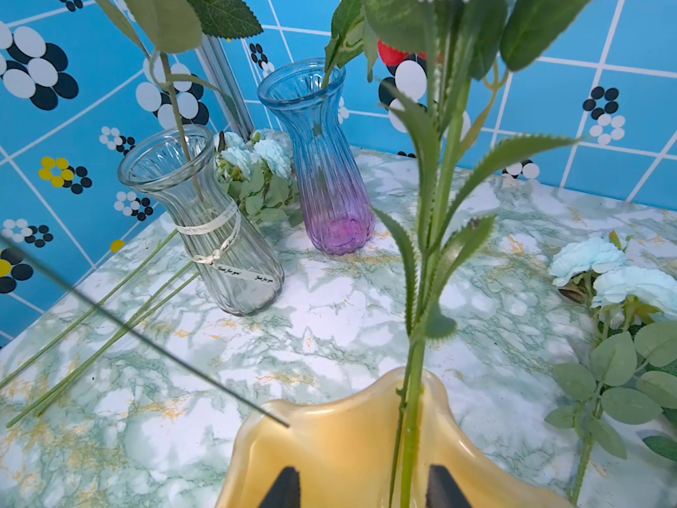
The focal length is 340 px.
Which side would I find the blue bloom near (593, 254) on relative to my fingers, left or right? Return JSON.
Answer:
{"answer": "right"}
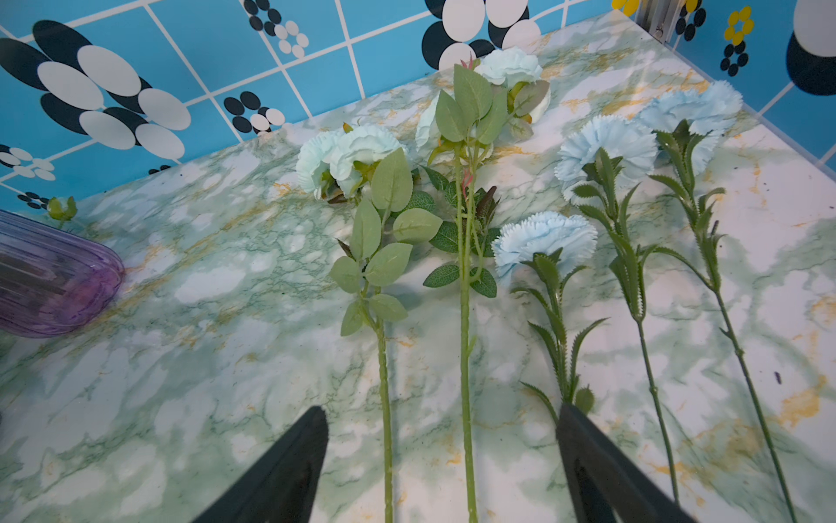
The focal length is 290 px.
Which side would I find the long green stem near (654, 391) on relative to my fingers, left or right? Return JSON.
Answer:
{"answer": "right"}
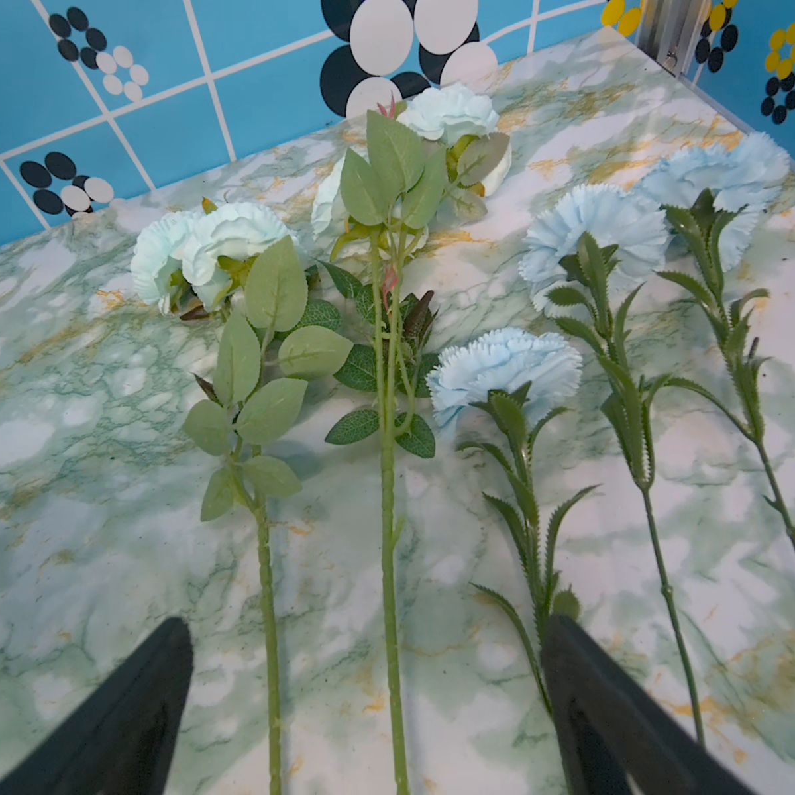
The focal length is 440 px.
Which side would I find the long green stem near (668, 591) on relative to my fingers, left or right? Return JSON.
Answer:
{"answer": "right"}
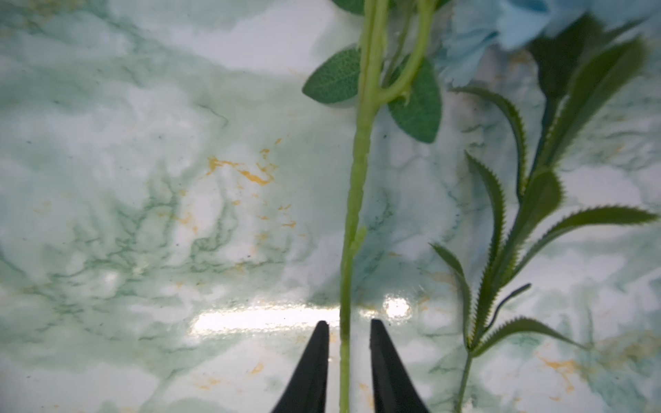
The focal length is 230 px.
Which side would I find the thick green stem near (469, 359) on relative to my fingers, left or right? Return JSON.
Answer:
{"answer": "right"}
